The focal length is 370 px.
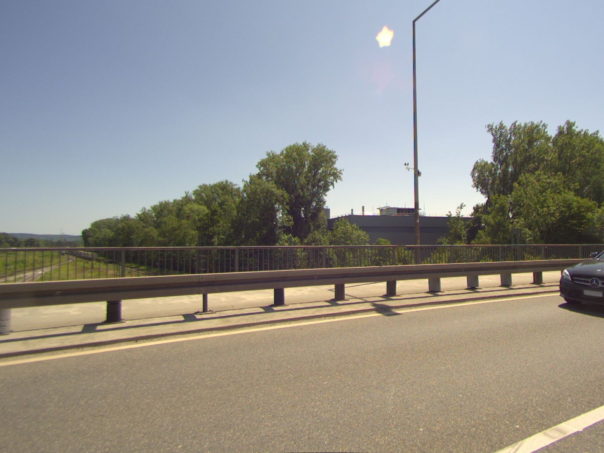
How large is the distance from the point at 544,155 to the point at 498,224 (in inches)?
1051

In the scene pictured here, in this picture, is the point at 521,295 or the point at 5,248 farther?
the point at 521,295

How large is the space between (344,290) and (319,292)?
0.78m

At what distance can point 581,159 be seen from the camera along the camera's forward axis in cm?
6845

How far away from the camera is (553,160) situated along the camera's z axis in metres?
64.1

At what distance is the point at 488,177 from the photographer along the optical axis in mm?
76402

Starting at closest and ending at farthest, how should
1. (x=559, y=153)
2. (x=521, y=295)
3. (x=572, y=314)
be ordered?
(x=572, y=314) → (x=521, y=295) → (x=559, y=153)

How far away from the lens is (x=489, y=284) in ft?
31.2

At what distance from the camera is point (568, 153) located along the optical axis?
217ft

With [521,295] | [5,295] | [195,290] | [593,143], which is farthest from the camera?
[593,143]

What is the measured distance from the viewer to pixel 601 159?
6889cm

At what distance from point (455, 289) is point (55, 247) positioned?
8.64 m

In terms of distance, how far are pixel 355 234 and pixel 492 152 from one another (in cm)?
3851

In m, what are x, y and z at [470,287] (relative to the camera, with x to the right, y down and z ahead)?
(4.24, 1.47, 9.00)

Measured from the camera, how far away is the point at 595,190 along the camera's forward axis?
59.2 meters

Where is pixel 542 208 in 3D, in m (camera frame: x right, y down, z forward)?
(32.00, -2.31, 47.23)

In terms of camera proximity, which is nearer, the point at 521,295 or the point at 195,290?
the point at 195,290

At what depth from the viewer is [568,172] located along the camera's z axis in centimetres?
6853

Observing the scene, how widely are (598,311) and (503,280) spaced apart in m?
3.01

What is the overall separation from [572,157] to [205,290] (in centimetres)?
8294

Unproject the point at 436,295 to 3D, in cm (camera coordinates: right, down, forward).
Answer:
(294, 145, 791)

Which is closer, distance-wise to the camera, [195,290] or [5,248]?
[195,290]

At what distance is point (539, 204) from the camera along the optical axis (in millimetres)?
49978
